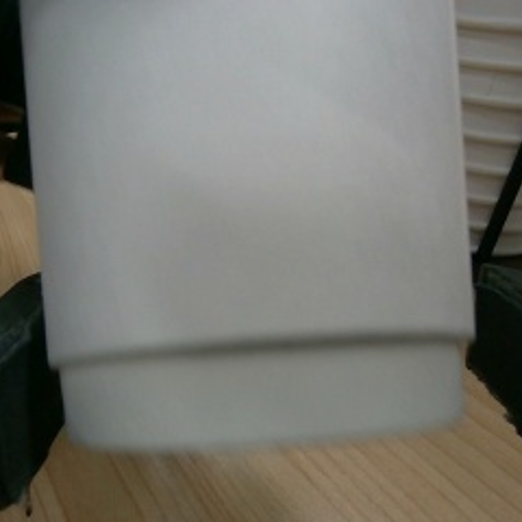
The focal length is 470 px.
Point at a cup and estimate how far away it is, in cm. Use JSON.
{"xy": [244, 218], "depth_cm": 5.6}
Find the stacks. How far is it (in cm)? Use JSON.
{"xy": [514, 131], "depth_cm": 20.0}
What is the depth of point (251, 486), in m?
0.150
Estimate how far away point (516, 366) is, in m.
0.079
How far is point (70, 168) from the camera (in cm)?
7.2
